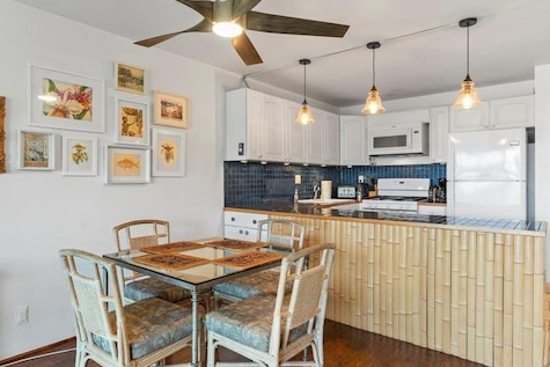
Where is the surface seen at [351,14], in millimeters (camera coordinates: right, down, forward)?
(526, -1164, 2479)

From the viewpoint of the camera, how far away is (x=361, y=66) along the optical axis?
142 inches

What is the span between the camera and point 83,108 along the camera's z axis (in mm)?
2659

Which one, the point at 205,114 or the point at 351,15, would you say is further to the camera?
the point at 205,114

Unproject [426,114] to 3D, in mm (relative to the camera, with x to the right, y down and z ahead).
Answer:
(1934, -885, 4572)

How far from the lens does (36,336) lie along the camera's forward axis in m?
2.42

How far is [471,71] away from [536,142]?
97cm

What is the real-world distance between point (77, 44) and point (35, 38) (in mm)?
269

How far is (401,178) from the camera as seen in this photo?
17.0 ft

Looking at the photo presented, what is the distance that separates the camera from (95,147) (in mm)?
2730

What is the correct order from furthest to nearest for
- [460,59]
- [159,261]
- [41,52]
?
[460,59] → [41,52] → [159,261]

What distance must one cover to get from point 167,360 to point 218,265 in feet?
3.10

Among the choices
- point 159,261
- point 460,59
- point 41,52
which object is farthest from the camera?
point 460,59

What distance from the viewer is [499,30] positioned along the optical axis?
8.99ft

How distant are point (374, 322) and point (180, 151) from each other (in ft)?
7.33

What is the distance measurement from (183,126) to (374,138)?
2777mm

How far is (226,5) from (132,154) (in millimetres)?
1697

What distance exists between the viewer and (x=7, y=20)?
7.58ft

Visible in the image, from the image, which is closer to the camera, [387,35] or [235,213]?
[387,35]

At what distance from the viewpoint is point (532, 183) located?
4.11m

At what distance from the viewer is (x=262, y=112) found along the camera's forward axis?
385cm

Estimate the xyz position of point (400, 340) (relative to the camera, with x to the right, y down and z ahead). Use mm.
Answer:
(917, 1156, 2601)

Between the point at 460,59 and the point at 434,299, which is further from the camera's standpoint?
the point at 460,59
